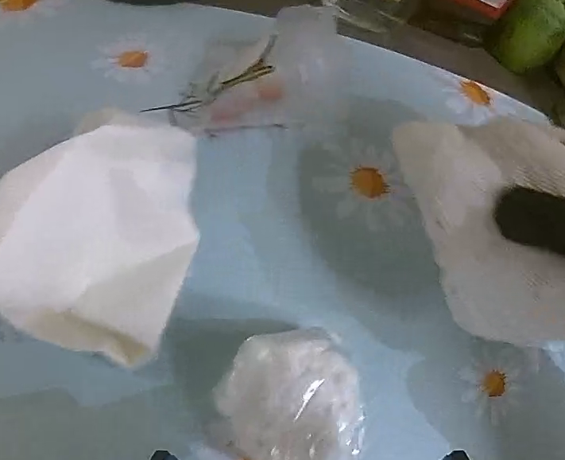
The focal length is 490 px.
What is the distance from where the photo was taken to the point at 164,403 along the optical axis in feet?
0.56

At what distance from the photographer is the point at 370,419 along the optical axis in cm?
18.5

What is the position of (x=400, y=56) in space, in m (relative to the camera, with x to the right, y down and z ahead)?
(0.075, -0.119, 0.310)

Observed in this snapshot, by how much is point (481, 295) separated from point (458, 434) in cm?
7.7

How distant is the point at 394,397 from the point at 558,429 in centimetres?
9.8

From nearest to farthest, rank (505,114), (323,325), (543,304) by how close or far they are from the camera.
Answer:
(543,304) → (323,325) → (505,114)

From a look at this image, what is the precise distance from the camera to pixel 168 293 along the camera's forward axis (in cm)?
16.3

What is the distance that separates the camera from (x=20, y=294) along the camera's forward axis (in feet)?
0.47

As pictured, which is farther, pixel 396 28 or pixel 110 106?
pixel 396 28

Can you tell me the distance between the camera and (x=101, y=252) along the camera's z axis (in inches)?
6.34

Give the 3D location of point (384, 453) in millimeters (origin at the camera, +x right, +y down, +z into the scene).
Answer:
(41, 89, 180)

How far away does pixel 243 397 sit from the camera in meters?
0.16

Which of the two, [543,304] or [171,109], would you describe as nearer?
[543,304]

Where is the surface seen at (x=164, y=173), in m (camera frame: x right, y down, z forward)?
(-0.041, -0.021, 0.169)

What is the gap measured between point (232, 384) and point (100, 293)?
5.6cm

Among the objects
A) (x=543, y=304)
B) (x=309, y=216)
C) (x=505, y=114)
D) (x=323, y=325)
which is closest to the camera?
(x=543, y=304)

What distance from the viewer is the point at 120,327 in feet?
0.50

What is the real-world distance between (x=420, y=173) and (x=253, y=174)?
8.6 centimetres

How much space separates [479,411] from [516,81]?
26.5cm

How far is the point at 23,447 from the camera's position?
14.7cm

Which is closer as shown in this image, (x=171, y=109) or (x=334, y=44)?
(x=334, y=44)

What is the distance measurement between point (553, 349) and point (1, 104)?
1.032 ft

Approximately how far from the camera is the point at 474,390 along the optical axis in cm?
20.4
